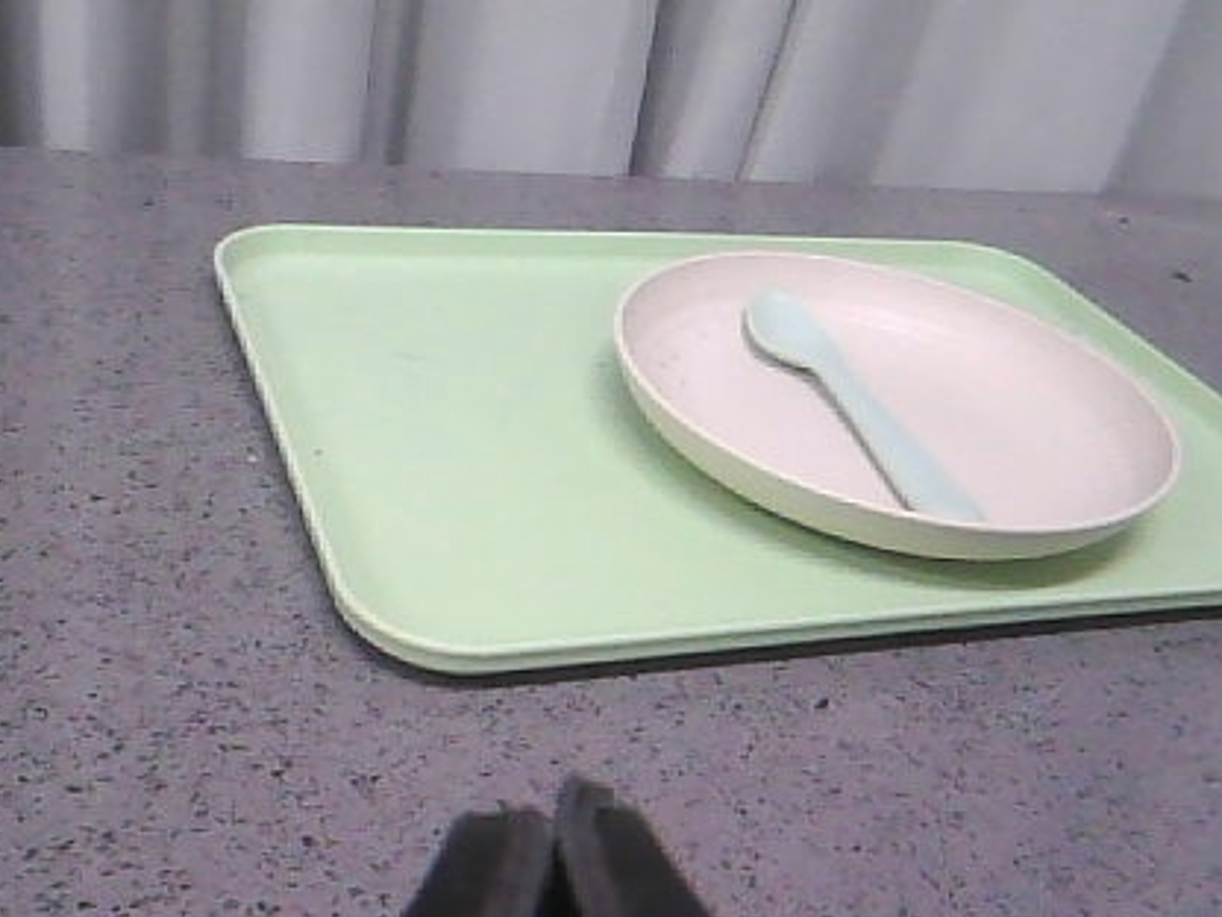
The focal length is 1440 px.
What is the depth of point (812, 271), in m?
0.582
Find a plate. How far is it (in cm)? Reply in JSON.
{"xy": [1035, 421], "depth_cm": 53.9}
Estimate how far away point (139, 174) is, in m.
0.613
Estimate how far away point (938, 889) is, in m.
0.341
